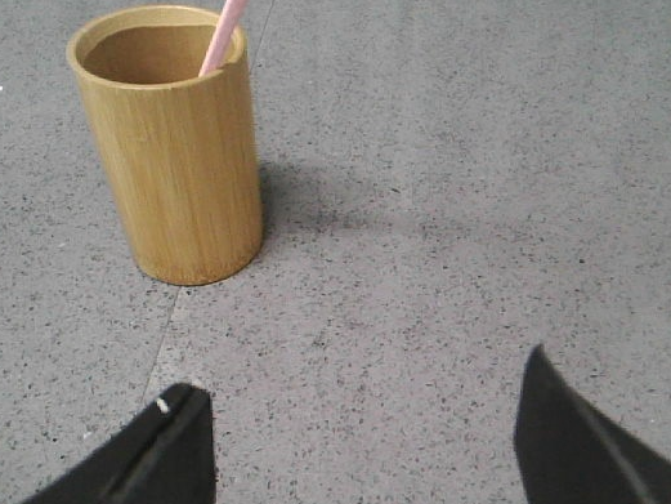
<question>Please tell me the depth of point [271, 157] as seen from the camera.</question>
<answer>45.5 centimeters</answer>
<question>Compute the depth of point [213, 356] in camera coordinates.</question>
<answer>33.9 centimeters</answer>
<question>Distance of point [374, 338] from the lens?</question>
<answer>34.7 centimeters</answer>
<question>Give me the depth of point [262, 164].</question>
<answer>45.0 centimeters</answer>
<question>Which is the far one, point [586, 404] or point [403, 360]?</question>
<answer>point [403, 360]</answer>
